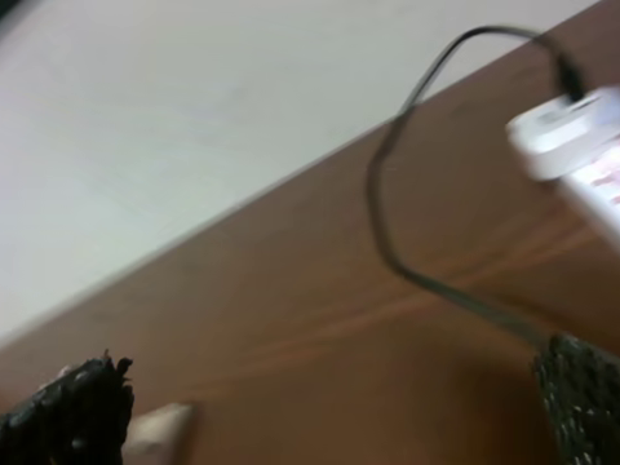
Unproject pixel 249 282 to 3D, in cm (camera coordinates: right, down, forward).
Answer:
(-6.7, 5.6, 47.5)

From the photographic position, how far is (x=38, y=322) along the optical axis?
81.9 centimetres

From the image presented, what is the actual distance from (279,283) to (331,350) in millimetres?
127

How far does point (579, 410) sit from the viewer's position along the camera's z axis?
0.262 feet

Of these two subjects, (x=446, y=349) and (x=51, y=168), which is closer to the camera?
(x=446, y=349)

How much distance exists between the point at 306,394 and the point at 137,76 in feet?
1.523

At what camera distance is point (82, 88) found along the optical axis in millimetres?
565

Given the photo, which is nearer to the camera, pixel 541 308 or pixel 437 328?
pixel 541 308

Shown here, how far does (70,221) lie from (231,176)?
287 millimetres

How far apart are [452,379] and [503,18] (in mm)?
453

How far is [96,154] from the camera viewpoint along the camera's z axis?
0.618 meters

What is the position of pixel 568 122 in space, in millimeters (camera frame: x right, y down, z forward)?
(173, -74, 274)

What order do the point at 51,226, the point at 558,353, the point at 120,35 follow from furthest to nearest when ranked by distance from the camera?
the point at 51,226 > the point at 120,35 > the point at 558,353

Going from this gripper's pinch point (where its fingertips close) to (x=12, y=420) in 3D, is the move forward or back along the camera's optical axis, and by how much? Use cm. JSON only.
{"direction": "back", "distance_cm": 2.6}

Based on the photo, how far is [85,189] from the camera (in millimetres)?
652

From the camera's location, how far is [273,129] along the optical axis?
58.6 centimetres

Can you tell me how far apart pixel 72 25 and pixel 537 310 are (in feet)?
1.953

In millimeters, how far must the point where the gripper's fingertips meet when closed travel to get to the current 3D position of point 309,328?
270

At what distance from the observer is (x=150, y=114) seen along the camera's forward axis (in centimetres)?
58.2

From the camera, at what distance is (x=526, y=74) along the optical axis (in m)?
0.463

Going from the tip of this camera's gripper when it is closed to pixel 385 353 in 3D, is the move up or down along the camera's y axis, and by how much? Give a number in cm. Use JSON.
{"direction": "down", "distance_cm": 5.1}

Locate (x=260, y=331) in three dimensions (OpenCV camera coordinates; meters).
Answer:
(-0.046, 0.093, 0.397)

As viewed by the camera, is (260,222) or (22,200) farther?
(22,200)

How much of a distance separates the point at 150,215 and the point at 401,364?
51.7cm

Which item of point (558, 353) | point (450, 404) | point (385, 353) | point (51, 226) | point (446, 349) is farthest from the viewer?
point (51, 226)

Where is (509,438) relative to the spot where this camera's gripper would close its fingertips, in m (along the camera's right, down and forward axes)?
(0.101, 0.071, 0.117)

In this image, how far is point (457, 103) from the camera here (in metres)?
0.501
